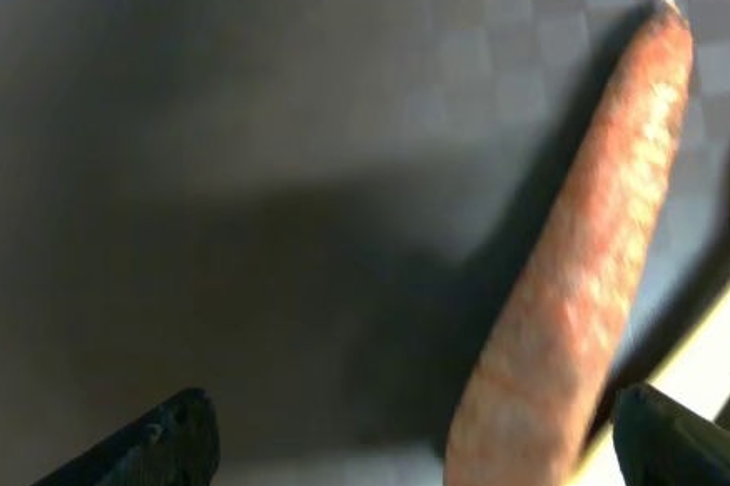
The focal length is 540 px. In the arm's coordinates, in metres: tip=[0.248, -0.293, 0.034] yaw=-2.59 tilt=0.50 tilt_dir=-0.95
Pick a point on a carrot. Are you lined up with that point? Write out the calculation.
Carrot: pixel (528, 405)
Where the gripper would land: (415, 363)
Offset right in the picture ≈ 0.025 m
Offset up in the picture ≈ -0.004 m
Picture right, in the arm's axes = (cos(yaw), sin(yaw)) = (cos(-2.59), sin(-2.59)) = (-0.852, -0.524)
Picture up, in the arm's axes = (-sin(yaw), cos(yaw)) = (0.524, -0.852)
Move = offset right × picture right + offset up × picture up = 0.025 × (-0.852, -0.524) + (-0.004) × (0.524, -0.852) = (-0.023, -0.010) m
New position = tip + move = (0.248, -0.293) + (-0.023, -0.010) = (0.225, -0.303) m
Distance to move = √((-0.023)² + (-0.010)²) = 0.025 m
Lined up (within 0.02 m)? 0.025 ≥ 0.02, so no
